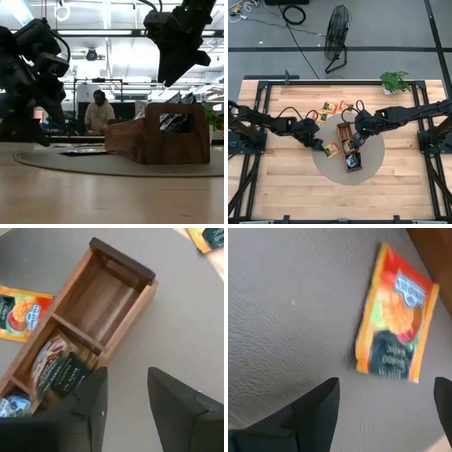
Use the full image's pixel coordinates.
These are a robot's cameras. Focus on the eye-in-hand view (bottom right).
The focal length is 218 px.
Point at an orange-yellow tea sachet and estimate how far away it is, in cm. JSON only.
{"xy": [396, 315], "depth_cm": 13.3}
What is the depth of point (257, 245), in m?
0.084
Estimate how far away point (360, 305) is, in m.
0.123
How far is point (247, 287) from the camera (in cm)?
8.4
